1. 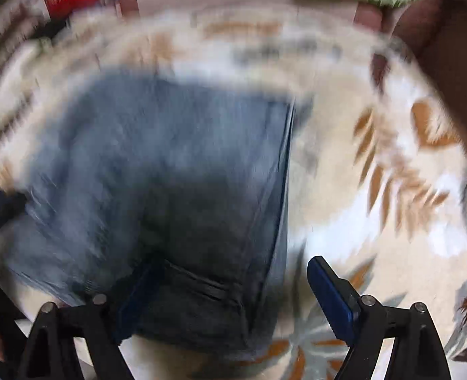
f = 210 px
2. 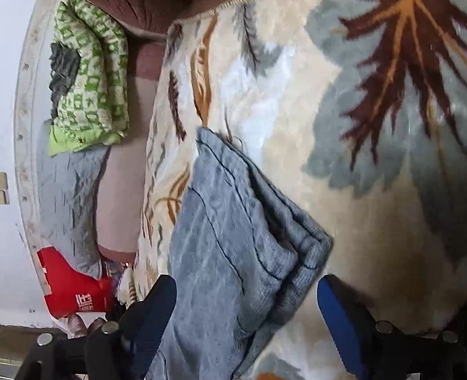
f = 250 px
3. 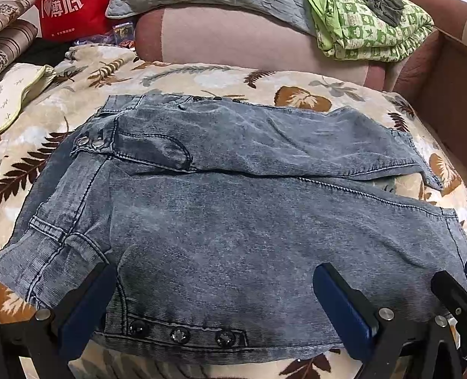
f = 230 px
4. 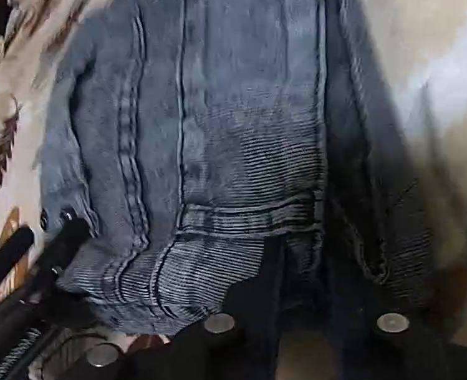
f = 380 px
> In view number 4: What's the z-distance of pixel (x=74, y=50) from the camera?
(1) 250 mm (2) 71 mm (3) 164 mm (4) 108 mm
(1) 250 mm
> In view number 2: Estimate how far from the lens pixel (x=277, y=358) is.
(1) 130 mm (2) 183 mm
(1) 130 mm
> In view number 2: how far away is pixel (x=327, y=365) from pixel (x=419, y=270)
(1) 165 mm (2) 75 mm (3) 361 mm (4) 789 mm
(2) 75 mm
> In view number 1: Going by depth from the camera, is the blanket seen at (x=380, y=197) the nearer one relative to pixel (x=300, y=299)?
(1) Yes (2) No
(2) No
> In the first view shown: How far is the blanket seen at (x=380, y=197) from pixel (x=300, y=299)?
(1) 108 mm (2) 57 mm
(1) 108 mm
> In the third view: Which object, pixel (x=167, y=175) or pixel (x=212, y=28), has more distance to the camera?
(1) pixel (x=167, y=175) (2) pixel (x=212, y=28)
(2) pixel (x=212, y=28)
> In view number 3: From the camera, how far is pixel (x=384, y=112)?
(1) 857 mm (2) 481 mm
(2) 481 mm
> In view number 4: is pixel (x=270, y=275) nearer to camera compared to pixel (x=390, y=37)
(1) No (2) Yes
(2) Yes
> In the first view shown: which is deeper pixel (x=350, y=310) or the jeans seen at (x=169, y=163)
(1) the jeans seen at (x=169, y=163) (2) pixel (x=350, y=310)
(1) the jeans seen at (x=169, y=163)
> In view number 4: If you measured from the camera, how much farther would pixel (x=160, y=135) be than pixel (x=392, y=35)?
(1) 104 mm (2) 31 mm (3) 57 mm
(2) 31 mm
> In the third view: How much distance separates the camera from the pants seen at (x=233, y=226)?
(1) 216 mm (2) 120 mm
(1) 216 mm
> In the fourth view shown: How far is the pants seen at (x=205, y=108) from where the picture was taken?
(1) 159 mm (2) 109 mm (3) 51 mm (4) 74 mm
(1) 159 mm
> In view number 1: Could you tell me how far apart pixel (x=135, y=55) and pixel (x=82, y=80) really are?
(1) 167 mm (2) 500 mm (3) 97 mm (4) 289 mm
(3) 97 mm
